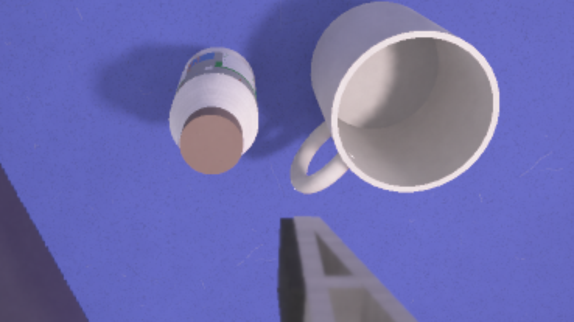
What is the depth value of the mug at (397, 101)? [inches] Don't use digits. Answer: Sixteen inches.
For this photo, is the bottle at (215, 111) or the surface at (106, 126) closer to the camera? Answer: The bottle at (215, 111).
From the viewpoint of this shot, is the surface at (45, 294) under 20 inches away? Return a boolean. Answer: False
